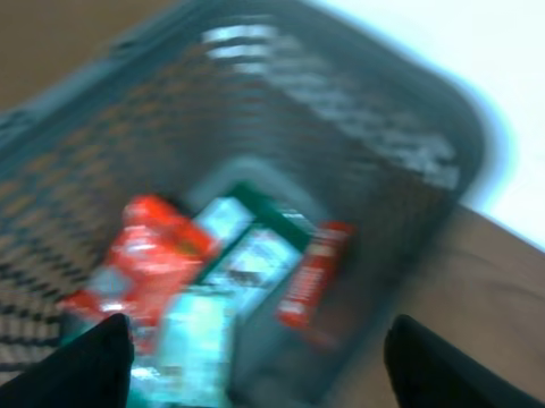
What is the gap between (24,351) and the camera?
345 millimetres

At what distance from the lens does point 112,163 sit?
0.361 metres

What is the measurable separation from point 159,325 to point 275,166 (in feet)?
0.869

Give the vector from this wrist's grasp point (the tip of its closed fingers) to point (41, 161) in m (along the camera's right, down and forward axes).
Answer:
(-0.186, -0.069, 0.200)

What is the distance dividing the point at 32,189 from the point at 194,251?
0.639 ft

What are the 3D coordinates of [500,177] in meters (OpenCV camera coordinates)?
(0.311, -0.037, 0.515)

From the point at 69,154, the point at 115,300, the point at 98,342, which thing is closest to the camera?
the point at 98,342

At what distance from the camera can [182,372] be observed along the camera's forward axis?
15.46 inches

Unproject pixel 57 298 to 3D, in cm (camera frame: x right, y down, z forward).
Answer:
(-24.9, 10.9, 41.2)

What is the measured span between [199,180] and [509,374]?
1.547ft

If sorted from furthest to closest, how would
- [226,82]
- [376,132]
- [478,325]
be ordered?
1. [478,325]
2. [226,82]
3. [376,132]

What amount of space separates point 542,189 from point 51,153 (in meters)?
0.567

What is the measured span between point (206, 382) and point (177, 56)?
338mm

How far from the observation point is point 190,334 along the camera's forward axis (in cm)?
40.5

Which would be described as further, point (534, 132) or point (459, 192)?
point (534, 132)

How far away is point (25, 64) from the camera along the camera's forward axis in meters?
0.511

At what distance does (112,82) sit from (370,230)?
1.075 feet

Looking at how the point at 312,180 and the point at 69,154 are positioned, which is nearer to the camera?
the point at 69,154

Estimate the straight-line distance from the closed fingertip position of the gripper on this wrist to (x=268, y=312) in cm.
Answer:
37.2

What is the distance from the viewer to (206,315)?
41.5cm

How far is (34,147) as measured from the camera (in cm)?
28.2

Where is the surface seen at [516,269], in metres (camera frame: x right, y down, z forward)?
(0.349, 0.094, 0.540)

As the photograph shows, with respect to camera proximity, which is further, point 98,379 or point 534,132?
point 534,132

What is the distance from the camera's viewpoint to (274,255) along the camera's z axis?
0.484 meters

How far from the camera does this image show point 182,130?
0.418 metres

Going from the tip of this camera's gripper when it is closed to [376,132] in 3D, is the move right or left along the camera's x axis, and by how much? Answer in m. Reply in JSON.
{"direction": "right", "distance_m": 0.107}

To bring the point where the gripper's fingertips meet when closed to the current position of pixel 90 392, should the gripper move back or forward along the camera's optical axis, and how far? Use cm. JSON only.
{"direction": "back", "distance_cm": 1.7}
